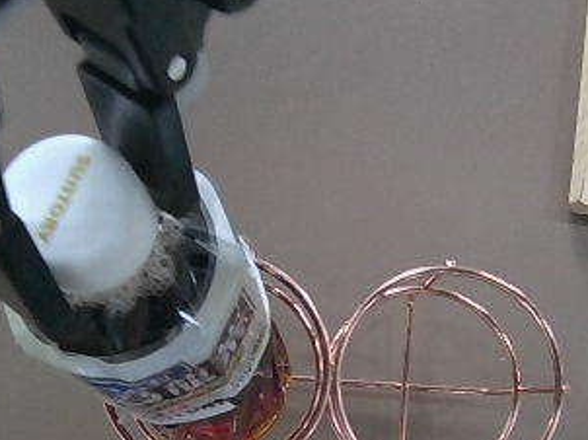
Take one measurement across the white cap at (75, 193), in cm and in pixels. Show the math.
True span ≈ 3.7 cm
Edges: (42, 140), (128, 279)
Span in pixels = √((128 - 42)² + (279 - 140)²) = 163 px
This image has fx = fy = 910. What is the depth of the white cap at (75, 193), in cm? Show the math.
Depth = focal length · true span / span in pixels = 910 · 3.7 / 163 = 20.7 cm
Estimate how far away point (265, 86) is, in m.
0.48
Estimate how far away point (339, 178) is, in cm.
47.2
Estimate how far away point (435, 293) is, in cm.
46.5
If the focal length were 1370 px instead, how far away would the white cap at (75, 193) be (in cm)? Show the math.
Depth = focal length · true span / span in pixels = 1370 · 3.7 / 163 = 31.1 cm
